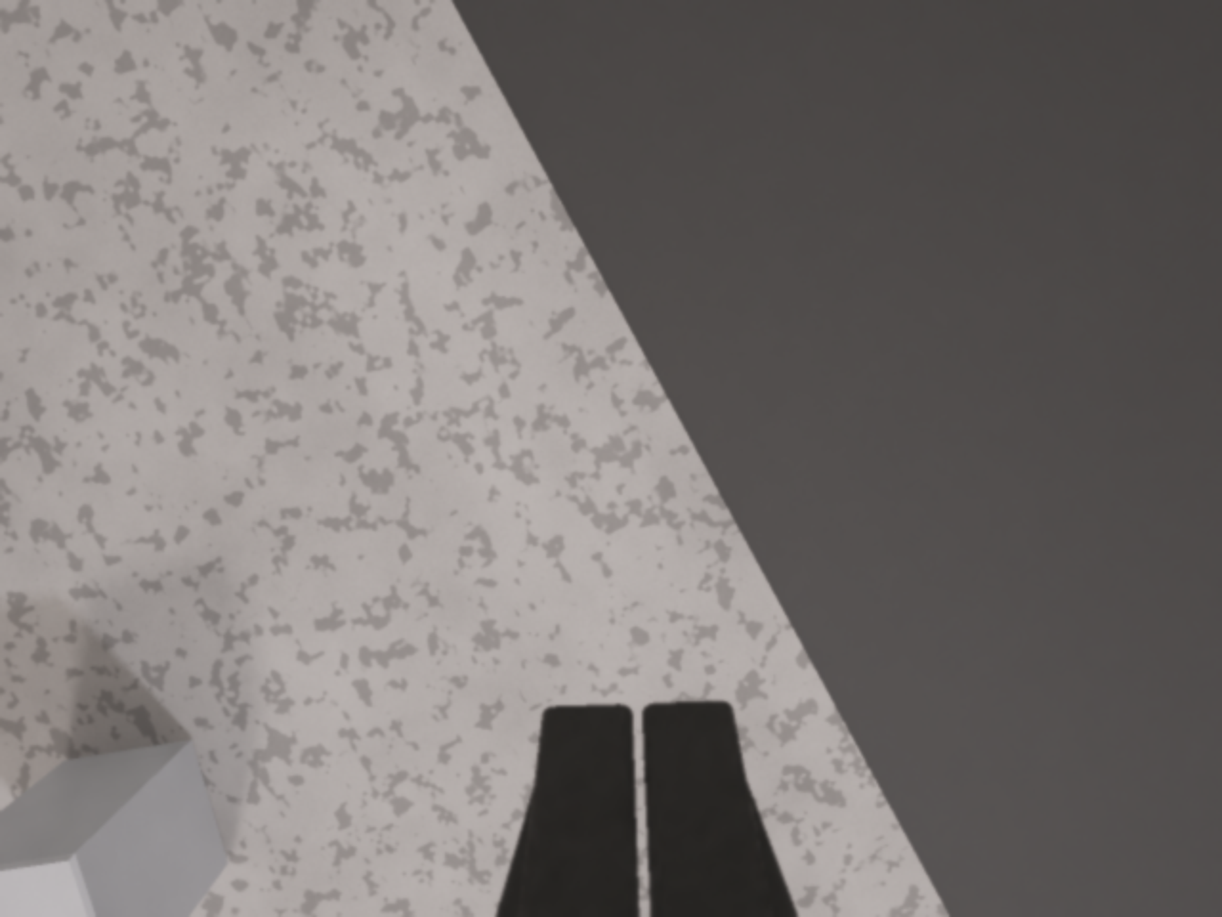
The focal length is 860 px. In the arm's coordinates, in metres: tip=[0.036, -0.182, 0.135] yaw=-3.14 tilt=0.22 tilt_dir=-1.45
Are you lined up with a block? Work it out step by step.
Block: pixel (111, 837)
Where the gripper would land: (643, 458)
Gap right in the image ≈ -0.141 m
Gap up in the image ≈ -0.087 m
Image right, in the arm's axes = (cos(yaw), sin(yaw)) = (cos(-3.14), sin(-3.14)) = (-1.000, -0.002)
Image up, in the arm's axes = (-sin(yaw), cos(yaw)) = (0.002, -1.000)
Move = gap right × image right + gap up × image up = -0.141 × (-1.000, -0.002) + (-0.087) × (0.002, -1.000) = (0.141, 0.087) m
Goal = tip + move = (0.036, -0.182) + (0.141, 0.087) = (0.177, -0.095) m
Distance to move = √(0.141² + 0.087²) = 0.166 m
Lined up (within 0.02 m)? 0.166 ≥ 0.02, so no
